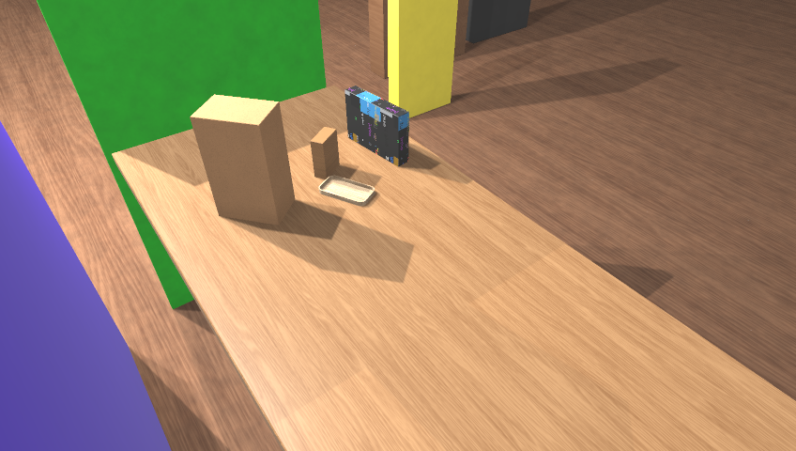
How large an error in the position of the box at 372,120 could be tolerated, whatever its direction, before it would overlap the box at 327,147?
86mm

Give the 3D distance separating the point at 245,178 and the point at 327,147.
200mm

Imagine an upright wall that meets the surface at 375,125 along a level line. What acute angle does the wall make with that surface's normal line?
90°

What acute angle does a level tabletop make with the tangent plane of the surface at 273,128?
90°

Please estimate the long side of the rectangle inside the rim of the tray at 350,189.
105mm

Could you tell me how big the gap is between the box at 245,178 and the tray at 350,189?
51mm

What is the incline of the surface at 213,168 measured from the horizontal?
90°

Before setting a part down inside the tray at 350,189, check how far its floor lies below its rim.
8mm

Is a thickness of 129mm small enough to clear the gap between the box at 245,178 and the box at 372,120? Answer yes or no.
Yes

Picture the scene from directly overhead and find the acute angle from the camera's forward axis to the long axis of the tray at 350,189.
64°

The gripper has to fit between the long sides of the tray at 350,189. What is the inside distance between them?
54mm

